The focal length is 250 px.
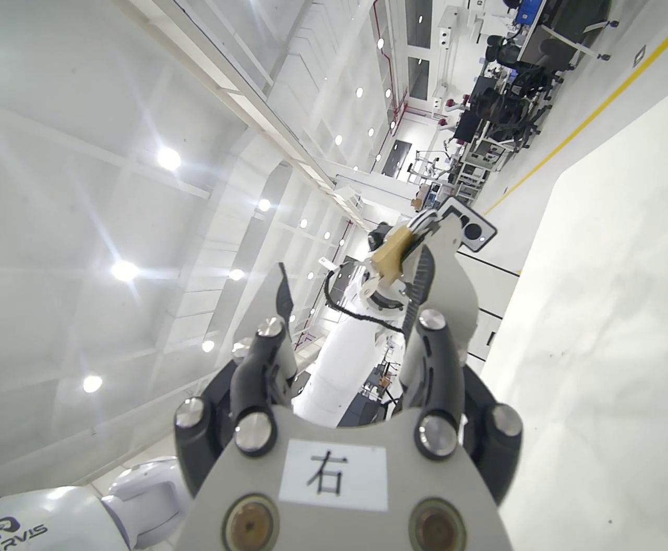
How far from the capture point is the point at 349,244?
7324 millimetres

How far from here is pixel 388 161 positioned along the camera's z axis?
6.89 meters

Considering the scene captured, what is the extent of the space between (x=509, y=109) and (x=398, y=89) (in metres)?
3.79

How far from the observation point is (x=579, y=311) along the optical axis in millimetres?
302

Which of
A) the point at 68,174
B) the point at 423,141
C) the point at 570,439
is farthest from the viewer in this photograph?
the point at 423,141

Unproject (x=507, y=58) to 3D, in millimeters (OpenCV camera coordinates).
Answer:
(2386, -2791, 3254)

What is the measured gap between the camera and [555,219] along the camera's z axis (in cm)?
45.8

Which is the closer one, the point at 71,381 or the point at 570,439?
the point at 570,439

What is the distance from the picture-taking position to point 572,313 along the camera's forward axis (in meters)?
0.31

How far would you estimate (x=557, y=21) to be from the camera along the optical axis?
6.573 ft

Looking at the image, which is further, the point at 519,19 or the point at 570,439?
the point at 519,19

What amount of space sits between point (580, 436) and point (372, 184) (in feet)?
19.64

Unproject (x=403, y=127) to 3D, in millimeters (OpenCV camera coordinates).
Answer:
(1884, -3637, 6808)

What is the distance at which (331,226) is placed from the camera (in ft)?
23.40

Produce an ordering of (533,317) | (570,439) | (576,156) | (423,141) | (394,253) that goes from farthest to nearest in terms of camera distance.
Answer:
(423,141) > (576,156) > (533,317) > (570,439) > (394,253)

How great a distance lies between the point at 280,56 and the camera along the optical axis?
4.06 meters

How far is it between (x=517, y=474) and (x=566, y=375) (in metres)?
0.14

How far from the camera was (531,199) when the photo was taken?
2.77 m

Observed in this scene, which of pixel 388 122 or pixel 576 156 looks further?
pixel 388 122

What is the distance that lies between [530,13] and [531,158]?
189.3 cm

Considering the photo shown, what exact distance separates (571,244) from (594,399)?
24.9cm

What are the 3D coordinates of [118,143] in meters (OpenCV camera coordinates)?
(-2.457, -1.315, 2.653)

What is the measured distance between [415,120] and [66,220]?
292.85 inches
